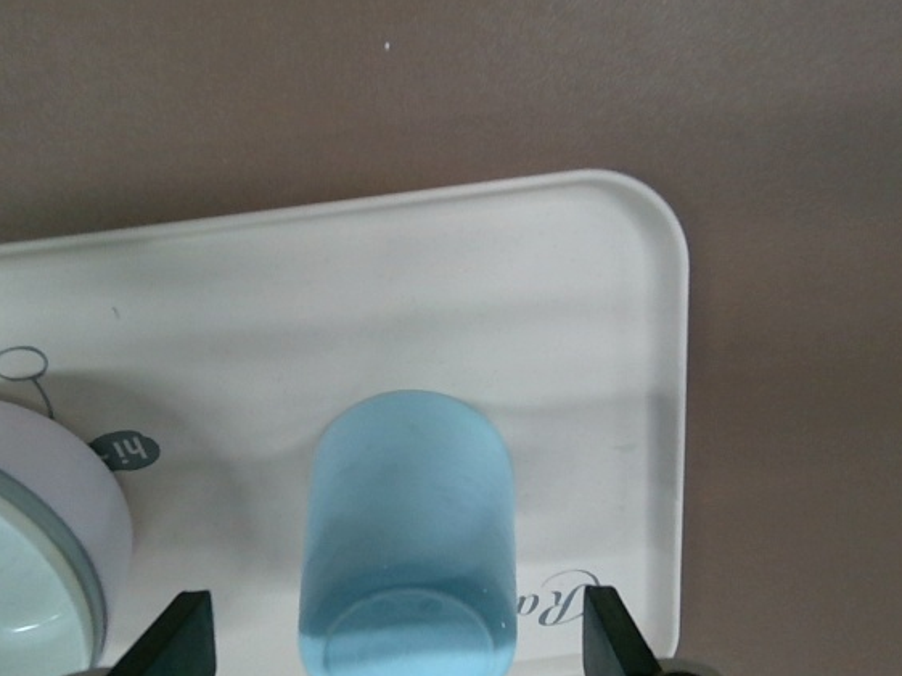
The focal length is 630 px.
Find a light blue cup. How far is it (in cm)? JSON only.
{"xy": [409, 622], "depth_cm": 14.4}
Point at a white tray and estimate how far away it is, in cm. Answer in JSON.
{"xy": [526, 300], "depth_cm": 21.0}
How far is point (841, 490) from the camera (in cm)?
24.6
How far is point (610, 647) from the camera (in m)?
0.12
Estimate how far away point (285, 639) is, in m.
0.26
